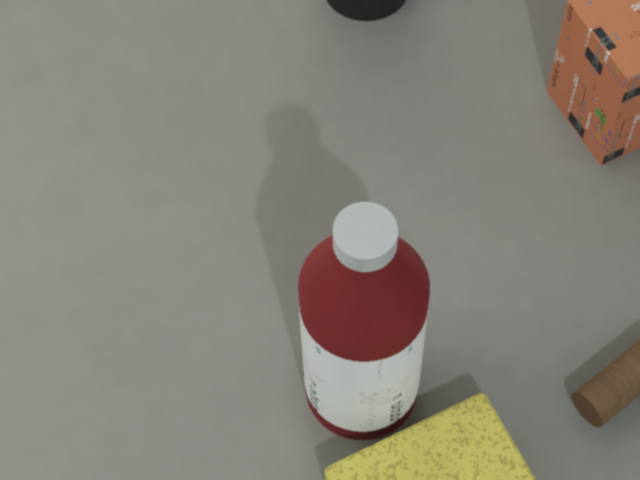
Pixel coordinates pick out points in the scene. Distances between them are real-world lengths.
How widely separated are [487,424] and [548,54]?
279mm

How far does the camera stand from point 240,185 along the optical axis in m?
0.862

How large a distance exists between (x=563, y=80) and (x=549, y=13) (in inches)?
3.19

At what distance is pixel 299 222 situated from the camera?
0.848m

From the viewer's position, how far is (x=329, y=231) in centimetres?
84.5

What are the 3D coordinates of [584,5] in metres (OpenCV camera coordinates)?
(0.156, -0.138, 0.804)

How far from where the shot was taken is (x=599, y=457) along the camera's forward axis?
773 millimetres

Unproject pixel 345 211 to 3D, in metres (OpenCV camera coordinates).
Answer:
(0.012, -0.013, 0.632)

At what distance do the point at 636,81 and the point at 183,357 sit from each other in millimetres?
309

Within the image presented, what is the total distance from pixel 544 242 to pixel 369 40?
187mm

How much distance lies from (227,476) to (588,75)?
321 mm

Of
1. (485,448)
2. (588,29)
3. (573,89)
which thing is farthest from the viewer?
(573,89)

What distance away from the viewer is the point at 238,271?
2.733ft

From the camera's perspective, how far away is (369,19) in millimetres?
919

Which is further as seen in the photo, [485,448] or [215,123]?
[215,123]

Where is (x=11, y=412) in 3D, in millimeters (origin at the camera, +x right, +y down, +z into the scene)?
(-179, 100, 792)

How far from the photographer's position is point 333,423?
76.8cm

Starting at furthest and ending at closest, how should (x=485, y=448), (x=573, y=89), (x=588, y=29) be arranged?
(x=573, y=89), (x=588, y=29), (x=485, y=448)

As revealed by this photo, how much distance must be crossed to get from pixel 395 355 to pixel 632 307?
0.663 feet

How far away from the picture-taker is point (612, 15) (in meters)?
0.800

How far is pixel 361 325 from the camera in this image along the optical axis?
2.150ft

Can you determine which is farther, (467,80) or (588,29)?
(467,80)
